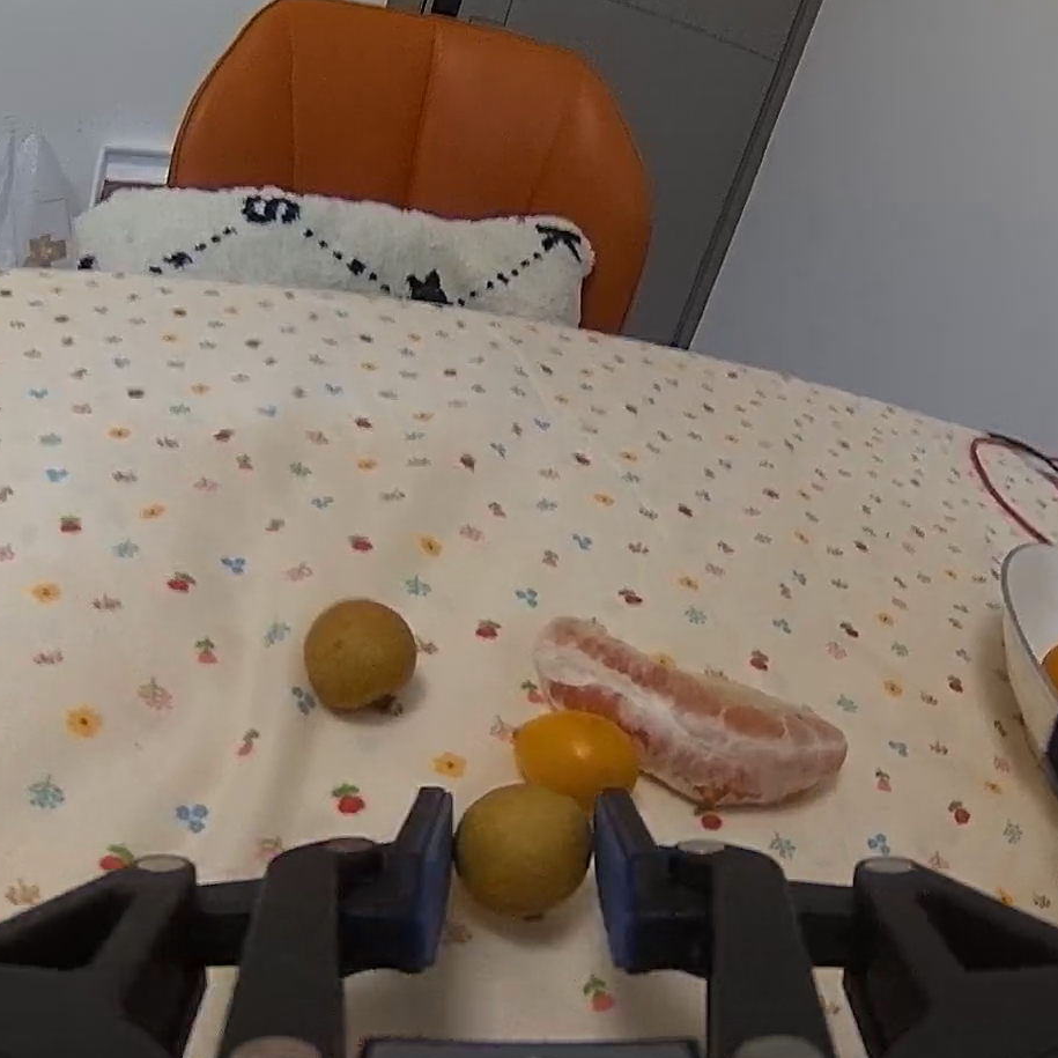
Measure the width of the yellow-green round fruit at pixel (x=362, y=649) from the image. Report lengths in centimetres. A rough figure will do. -> ~3 cm.
Between the yellow-green round fruit at pixel (x=362, y=649) and the white bowl, which is further from where the shot was taken? -> The white bowl.
What's the distance between the round yellow-brown fruit at pixel (x=574, y=753) and the white bowl at pixel (x=1056, y=597), in centimetres? A rough figure will do. -> ~26 cm.
